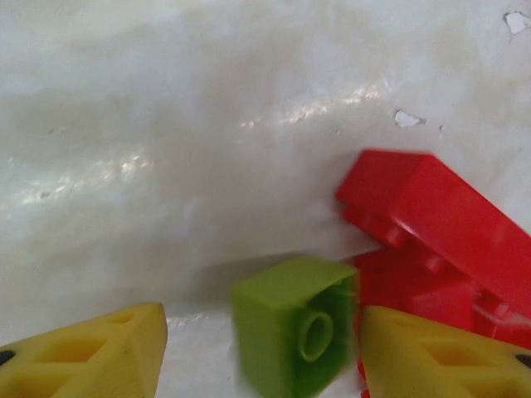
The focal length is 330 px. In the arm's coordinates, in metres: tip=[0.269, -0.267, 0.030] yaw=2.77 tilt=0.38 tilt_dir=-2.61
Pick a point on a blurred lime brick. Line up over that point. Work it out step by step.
Blurred lime brick: at (290, 332)
Spot straight below the gripper: (262, 320)
Offset right in the picture ≈ 0.004 m
Offset up in the picture ≈ 0.003 m
Picture right, in the arm's axes = (cos(yaw), sin(yaw)) = (cos(2.77), sin(2.77)) = (-0.932, 0.363)
Picture up, in the arm's axes = (-sin(yaw), cos(yaw)) = (-0.363, -0.932)
Move = offset right * picture right + offset up * picture up = 0.004 * (-0.932, 0.363) + 0.003 * (-0.363, -0.932) = (-0.005, -0.001) m
Goal = tip + move = (0.269, -0.267) + (-0.005, -0.001) = (0.264, -0.268) m
Length of the move = sqrt((-0.005)^2 + (-0.001)^2) = 0.005 m
Lined up before the move (within 0.02 m)? 0.005 < 0.02, so yes
